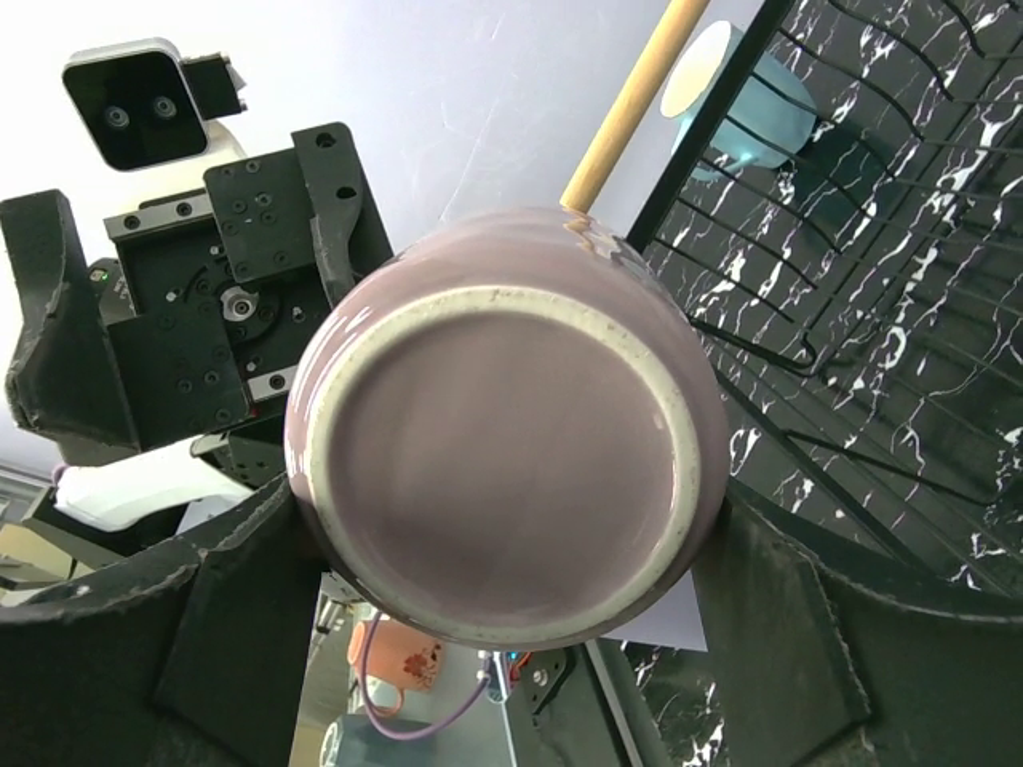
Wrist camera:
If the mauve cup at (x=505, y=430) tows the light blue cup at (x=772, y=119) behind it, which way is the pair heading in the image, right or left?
left
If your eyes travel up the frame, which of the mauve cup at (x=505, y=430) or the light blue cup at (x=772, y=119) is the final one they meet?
the light blue cup
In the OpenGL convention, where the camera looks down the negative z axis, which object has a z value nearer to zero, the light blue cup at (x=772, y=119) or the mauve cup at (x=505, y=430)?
the mauve cup
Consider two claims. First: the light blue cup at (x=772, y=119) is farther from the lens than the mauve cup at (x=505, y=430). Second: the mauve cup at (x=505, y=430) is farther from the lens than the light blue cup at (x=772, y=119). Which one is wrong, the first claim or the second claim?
the second claim
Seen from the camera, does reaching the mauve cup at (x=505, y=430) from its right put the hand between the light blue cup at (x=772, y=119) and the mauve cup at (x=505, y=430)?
yes
